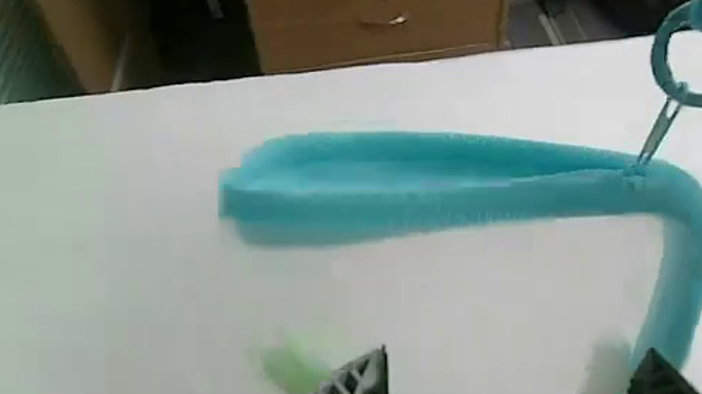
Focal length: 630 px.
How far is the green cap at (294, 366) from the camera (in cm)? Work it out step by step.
Real size ≈ 2.2 cm
Edge pixels: (278, 386), (307, 353)
Apparent size = √((307 − 278)² + (386 − 353)²) = 44 px
Distance = focal length × real size ÷ apparent size = 630 × 2.2 ÷ 44 = 31.5 cm
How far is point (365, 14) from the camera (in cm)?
124.4
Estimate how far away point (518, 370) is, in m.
0.335
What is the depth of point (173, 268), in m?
0.382
